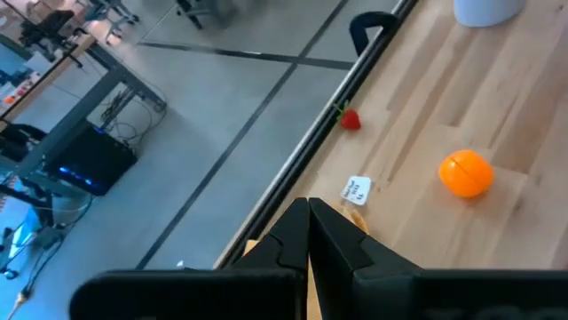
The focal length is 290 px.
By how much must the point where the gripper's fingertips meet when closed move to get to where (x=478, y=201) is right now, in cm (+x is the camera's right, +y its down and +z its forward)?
(21.7, 2.6, 22.6)

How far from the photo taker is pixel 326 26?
2.209 meters

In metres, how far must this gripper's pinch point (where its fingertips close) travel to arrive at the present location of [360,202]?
0.311

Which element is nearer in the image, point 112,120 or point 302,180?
point 302,180

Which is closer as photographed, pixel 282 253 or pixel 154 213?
pixel 282 253

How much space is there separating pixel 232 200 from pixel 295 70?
1048mm

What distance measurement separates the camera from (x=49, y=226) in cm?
246.0

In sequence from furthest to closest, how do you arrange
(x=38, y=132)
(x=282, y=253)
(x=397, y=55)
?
(x=38, y=132), (x=397, y=55), (x=282, y=253)

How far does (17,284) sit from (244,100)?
2.431 m

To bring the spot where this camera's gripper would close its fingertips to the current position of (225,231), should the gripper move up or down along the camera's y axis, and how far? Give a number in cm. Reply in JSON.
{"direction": "down", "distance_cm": 36.4}

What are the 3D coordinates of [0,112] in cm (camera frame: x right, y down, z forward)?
(-188.2, -33.0, 187.6)

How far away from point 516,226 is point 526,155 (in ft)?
0.300

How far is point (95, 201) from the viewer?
246.4cm

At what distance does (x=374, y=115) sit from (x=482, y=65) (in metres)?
0.170

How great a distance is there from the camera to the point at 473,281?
0.035 metres

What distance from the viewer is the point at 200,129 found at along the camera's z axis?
2.268 m

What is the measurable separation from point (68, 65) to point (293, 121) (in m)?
1.630

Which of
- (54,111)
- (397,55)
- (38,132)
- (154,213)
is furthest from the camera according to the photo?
(54,111)

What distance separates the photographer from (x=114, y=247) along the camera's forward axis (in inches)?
79.12

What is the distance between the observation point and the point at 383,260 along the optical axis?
0.202 ft

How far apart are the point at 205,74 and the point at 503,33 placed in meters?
2.616

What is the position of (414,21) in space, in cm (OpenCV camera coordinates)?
(24.7, -27.2, 55.2)

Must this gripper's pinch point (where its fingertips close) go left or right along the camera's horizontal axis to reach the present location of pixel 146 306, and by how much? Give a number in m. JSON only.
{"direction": "left", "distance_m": 0.027}

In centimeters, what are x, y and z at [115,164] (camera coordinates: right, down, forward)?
(-141.8, 1.2, 237.5)

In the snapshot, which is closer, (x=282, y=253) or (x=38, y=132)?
(x=282, y=253)

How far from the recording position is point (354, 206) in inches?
16.01

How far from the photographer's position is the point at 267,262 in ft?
0.197
